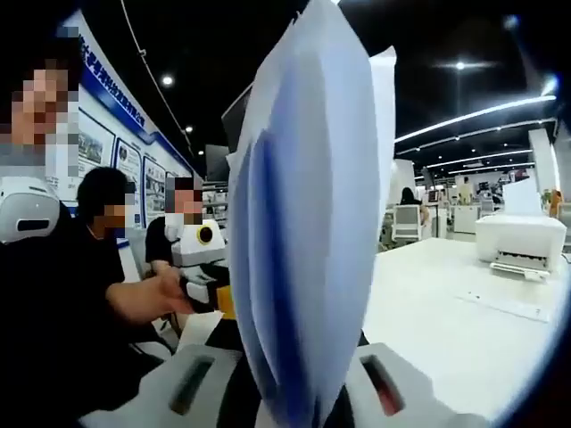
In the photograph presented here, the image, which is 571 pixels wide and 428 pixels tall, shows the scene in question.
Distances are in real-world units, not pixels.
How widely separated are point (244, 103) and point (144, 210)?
220.6 centimetres

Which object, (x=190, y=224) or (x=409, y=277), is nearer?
(x=190, y=224)

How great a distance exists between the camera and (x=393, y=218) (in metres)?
2.631

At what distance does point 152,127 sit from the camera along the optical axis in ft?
7.012

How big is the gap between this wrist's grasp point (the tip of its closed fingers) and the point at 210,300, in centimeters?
11.5

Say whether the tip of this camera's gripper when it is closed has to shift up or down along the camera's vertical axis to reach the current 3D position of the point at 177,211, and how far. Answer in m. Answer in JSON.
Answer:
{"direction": "up", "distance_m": 0.062}

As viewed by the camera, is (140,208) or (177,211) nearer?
(177,211)

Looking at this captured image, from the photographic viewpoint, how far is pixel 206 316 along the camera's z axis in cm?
34.6

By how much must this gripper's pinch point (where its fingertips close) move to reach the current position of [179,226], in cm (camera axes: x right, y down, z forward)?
(-15.8, -4.2, 10.2)

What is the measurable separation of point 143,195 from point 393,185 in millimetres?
6534

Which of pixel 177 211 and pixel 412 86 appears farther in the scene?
pixel 412 86

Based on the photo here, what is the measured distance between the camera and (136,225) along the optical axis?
5.838 feet

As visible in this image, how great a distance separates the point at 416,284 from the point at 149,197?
302.6cm

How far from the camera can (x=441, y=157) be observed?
176.42 inches

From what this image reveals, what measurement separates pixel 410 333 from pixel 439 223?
412.6 centimetres

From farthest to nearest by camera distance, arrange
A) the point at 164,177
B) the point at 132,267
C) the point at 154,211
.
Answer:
1. the point at 164,177
2. the point at 154,211
3. the point at 132,267

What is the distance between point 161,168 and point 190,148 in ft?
6.318

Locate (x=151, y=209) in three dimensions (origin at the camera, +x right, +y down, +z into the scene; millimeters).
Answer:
(-2012, -112, 2281)

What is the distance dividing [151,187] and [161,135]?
3.417 feet

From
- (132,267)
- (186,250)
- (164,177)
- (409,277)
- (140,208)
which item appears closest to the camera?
(186,250)

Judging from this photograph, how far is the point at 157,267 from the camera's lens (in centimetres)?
81.8

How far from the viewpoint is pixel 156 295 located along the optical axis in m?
0.253

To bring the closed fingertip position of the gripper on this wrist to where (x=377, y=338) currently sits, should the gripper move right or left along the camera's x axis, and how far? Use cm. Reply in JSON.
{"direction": "right", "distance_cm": 14.1}

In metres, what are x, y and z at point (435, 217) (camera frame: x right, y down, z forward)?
(2.892, 0.011, 2.782)

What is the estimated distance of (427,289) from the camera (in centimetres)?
34.9

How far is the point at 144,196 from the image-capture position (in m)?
2.046

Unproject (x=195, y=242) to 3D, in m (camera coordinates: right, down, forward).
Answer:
(-0.123, 0.036, 0.233)
